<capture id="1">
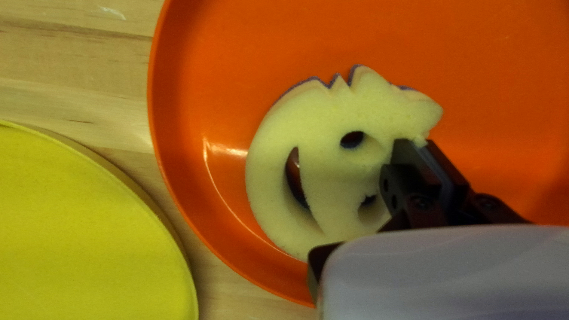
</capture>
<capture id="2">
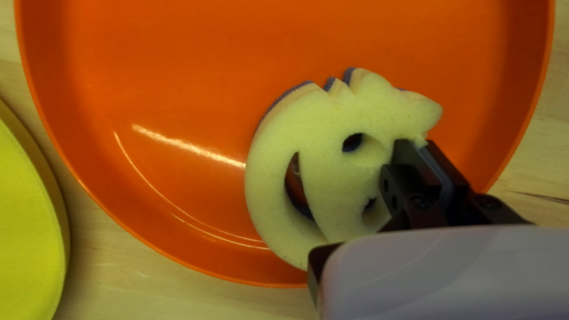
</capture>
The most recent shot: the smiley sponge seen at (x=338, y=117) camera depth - 15 centimeters
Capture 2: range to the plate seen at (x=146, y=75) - 18 centimeters
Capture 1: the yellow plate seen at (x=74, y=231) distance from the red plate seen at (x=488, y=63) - 28 centimeters
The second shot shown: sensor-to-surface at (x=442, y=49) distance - 17 centimeters
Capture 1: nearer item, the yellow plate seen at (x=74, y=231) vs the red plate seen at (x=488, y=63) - The red plate
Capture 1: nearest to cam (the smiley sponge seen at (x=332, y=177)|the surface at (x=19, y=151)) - The smiley sponge seen at (x=332, y=177)
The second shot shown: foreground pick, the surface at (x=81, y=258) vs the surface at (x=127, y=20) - The surface at (x=127, y=20)
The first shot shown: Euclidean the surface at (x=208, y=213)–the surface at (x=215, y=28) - 11 centimeters
